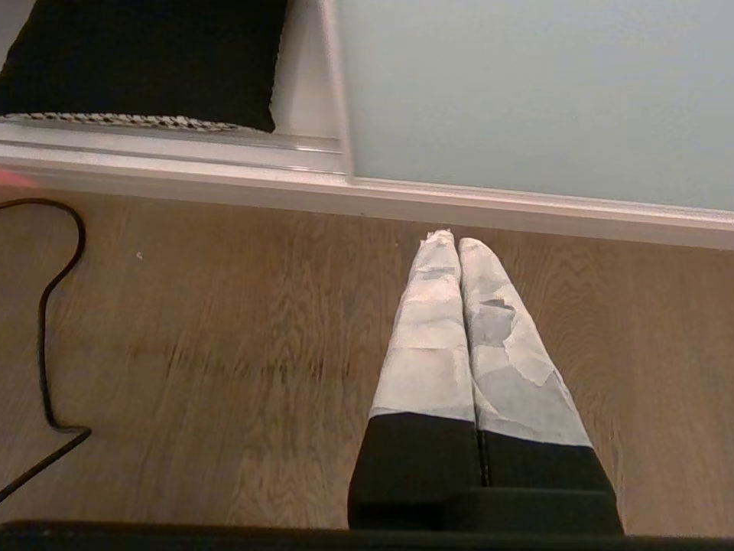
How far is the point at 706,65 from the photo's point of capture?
505 millimetres

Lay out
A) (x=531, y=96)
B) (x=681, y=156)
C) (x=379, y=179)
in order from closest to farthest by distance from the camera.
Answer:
(x=531, y=96) < (x=681, y=156) < (x=379, y=179)

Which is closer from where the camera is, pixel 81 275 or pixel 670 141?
pixel 670 141

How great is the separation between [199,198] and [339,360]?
1.198 feet

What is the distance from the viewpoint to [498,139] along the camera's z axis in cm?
64.9

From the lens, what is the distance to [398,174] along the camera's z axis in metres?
0.75

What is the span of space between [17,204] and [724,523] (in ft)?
3.81

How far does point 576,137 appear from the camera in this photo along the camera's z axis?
2.066 ft

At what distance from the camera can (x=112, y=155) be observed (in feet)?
2.65

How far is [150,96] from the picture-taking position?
75.7 centimetres

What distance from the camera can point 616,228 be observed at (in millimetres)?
763

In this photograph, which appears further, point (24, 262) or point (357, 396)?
point (24, 262)

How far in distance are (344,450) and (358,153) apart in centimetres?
41.6

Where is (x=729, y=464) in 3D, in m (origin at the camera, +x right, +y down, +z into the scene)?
(0.502, 0.261, 0.634)

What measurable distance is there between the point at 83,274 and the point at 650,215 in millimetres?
883

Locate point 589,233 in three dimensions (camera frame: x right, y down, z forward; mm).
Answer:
(369, -70, 784)

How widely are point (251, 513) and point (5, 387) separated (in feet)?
1.30

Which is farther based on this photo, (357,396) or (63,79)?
(63,79)

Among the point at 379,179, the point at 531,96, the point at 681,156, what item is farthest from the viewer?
the point at 379,179

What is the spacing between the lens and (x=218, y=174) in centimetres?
78.7

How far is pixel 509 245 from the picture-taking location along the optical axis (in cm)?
79.1

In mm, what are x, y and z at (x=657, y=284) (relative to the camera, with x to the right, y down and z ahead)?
(469, 14, 754)

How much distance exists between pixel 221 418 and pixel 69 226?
1.375 feet
